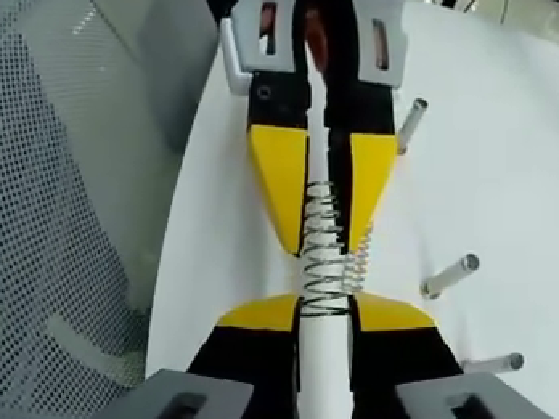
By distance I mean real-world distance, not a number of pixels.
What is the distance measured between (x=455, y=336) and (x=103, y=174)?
10.92 inches

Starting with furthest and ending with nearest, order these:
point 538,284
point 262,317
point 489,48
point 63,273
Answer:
1. point 489,48
2. point 538,284
3. point 63,273
4. point 262,317

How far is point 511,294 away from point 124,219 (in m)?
0.308

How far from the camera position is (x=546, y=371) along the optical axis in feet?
0.617

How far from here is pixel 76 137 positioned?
0.204 metres

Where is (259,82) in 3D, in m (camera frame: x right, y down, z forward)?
(-0.008, -0.047, 0.121)

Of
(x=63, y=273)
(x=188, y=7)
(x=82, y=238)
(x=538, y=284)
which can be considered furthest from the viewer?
(x=188, y=7)

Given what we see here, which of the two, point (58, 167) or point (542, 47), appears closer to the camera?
point (58, 167)

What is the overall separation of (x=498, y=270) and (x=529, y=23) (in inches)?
131.23

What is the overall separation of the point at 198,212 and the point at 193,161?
0.047 metres

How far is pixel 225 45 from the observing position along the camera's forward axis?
123mm

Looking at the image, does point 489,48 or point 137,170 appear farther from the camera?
point 489,48

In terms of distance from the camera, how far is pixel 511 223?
25.6 centimetres

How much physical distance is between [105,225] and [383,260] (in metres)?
0.201

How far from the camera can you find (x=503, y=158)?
0.293 meters

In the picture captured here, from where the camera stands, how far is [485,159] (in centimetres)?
29.0

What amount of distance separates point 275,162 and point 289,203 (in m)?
0.015

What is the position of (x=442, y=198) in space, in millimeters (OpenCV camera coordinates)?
(137, -6, 266)

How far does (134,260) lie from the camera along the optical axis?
0.246m

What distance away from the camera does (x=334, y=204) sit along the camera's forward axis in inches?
5.18

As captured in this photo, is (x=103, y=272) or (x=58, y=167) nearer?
(x=58, y=167)

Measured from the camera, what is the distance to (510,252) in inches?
9.50

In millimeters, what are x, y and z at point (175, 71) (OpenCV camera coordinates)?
(-101, -127, 295)
